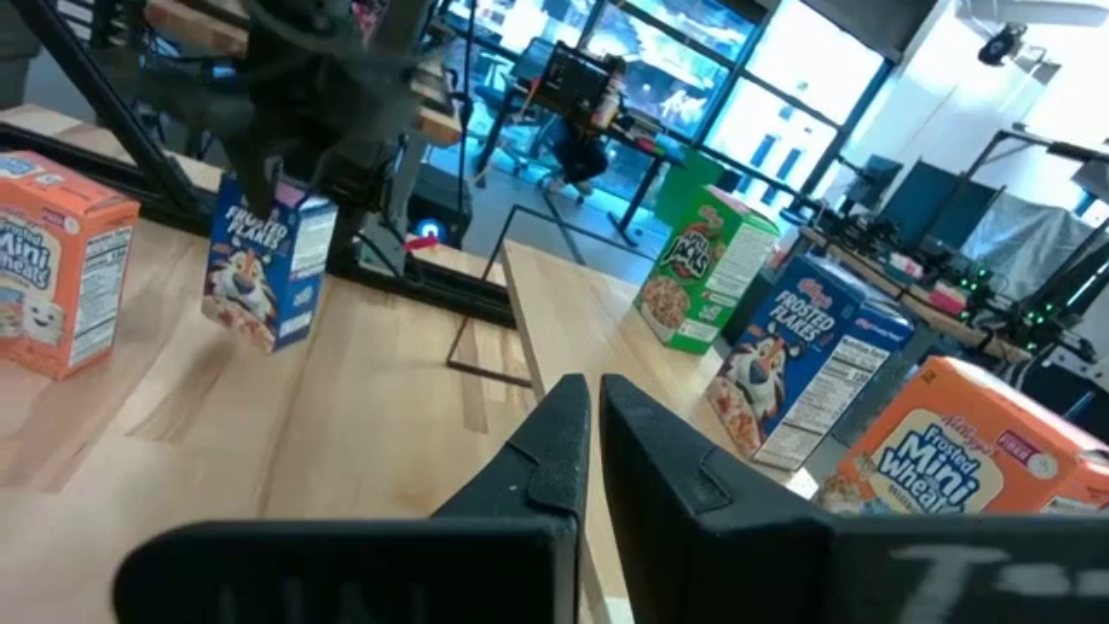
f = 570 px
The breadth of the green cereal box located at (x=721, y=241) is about 76mm.
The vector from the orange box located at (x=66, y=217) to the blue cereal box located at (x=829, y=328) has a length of 445mm.
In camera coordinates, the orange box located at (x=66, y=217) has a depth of 319mm.
